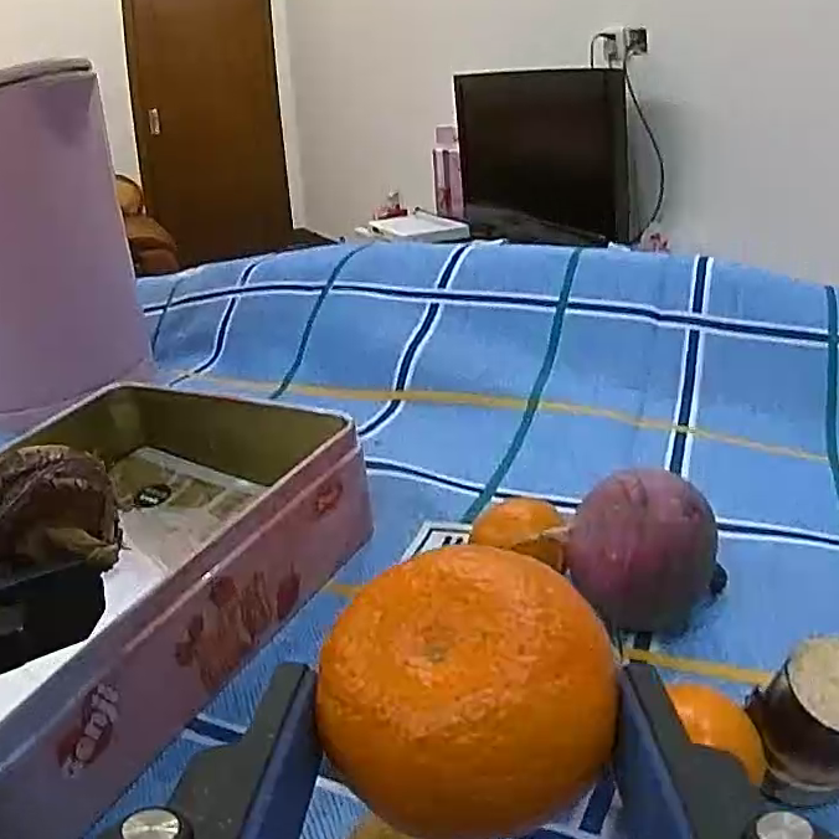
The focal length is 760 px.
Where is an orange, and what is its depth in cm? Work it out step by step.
Position in the image: (468, 670)
Opposite edges: (345, 778), (591, 609)
Apparent span = sqrt((591 - 345)**2 + (778 - 609)**2) = 298 px
Actual span ~ 4.3 cm
Depth = focal length * actual span / apparent span = 760 * 4.3 / 298 = 11.0 cm
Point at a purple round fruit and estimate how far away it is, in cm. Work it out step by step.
Position in the image: (641, 535)
Opposite edges: (636, 630), (647, 469)
Apparent span = sqrt((647 - 636)**2 + (630 - 469)**2) = 161 px
Actual span ~ 5.1 cm
Depth = focal length * actual span / apparent span = 760 * 5.1 / 161 = 24.1 cm
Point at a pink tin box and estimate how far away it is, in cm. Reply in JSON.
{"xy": [27, 766], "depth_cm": 16.2}
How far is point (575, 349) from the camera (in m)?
0.416
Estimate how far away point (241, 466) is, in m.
0.341
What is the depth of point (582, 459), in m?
0.349
